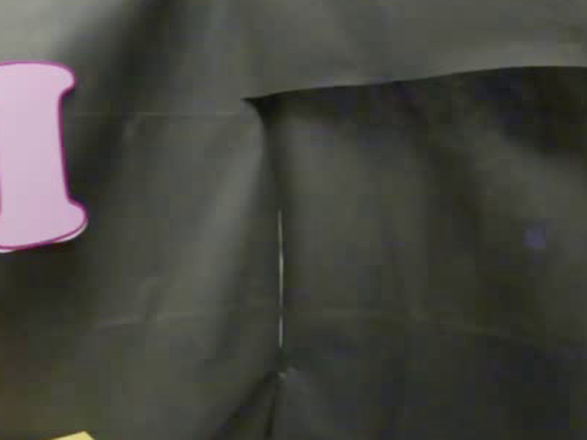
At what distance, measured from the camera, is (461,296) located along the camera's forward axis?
0.77m

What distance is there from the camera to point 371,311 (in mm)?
849

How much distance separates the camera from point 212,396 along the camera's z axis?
815 mm

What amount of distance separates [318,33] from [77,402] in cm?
86.4

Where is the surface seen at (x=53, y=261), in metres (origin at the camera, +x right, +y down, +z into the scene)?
(-0.361, 0.067, 0.644)

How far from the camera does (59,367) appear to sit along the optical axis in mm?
649

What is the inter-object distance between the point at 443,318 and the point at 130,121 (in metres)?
0.66

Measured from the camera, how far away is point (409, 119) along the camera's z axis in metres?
0.80

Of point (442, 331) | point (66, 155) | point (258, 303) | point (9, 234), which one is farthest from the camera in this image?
point (258, 303)

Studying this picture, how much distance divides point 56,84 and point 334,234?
0.56 m

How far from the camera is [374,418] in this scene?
83.9cm

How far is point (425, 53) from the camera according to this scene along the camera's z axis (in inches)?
28.68

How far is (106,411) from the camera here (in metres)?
0.70

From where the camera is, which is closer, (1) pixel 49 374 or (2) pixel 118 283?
(1) pixel 49 374

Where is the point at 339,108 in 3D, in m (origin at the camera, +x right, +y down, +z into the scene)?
(0.097, -0.232, 0.863)

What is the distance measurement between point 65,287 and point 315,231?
0.47 m

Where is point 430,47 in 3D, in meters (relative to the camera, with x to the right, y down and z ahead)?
(0.253, -0.318, 0.723)

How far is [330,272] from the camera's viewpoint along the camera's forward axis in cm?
88.6

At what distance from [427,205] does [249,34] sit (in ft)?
1.64

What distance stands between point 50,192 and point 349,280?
0.55 meters

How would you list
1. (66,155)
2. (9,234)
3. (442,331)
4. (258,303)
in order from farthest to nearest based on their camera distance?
(258,303), (442,331), (66,155), (9,234)

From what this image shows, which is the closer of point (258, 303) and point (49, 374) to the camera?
point (49, 374)

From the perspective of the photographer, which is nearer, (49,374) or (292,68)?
(49,374)
